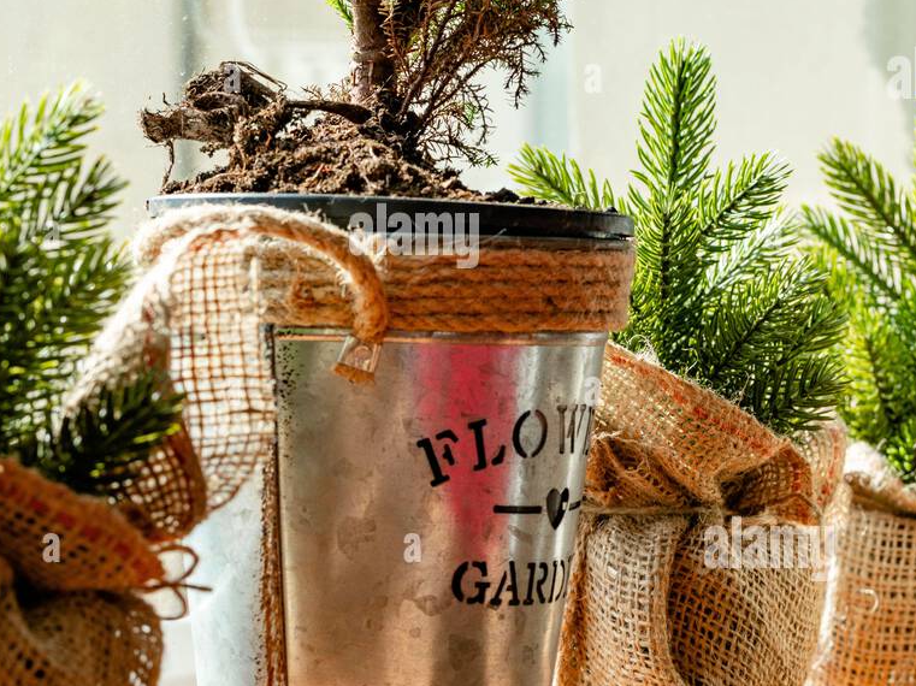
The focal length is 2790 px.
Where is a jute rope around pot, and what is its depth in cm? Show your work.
Pixel: (411, 276)
Edges: (136, 242), (625, 303)
Apparent size = sqrt((625 - 136)^2 + (303 - 242)^2) = 493 px
Physical size ≈ 13.7 cm
Depth = focal length * physical size / apparent size = 2790 * 13.7 / 493 = 77.5 cm
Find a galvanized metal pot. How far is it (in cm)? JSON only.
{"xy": [397, 562], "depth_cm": 78.1}
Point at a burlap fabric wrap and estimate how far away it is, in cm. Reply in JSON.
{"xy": [673, 579], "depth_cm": 88.3}
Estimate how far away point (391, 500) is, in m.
0.78
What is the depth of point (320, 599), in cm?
78.3
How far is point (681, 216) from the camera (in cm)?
92.2
